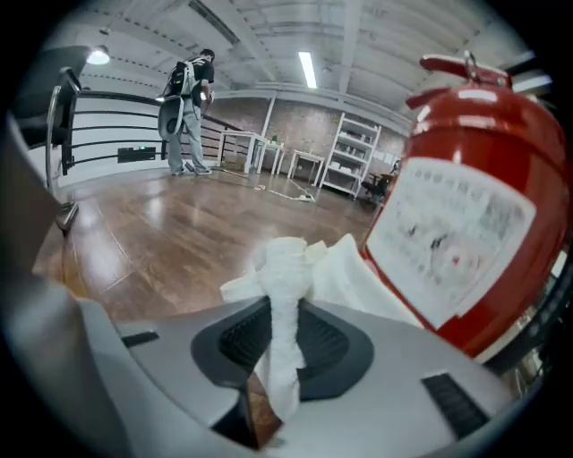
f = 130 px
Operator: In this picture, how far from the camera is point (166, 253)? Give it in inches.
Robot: 13.5 inches
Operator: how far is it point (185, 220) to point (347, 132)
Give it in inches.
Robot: 163.3 inches
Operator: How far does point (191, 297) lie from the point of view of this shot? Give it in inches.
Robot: 10.1 inches
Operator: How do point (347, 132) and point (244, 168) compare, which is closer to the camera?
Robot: Point (244, 168)
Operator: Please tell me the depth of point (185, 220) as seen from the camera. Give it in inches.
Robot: 21.4 inches
